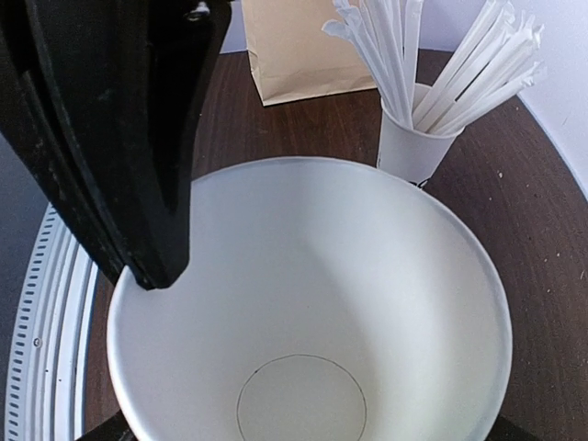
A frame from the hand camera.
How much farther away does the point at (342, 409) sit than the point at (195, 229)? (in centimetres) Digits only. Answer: 2.9
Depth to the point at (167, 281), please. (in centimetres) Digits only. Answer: 6.2
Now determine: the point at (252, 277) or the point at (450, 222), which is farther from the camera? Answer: point at (252, 277)
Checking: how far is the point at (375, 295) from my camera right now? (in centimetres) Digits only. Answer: 10.7
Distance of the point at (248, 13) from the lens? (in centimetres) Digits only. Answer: 33.7
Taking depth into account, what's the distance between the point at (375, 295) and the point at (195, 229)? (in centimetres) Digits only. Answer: 6.5
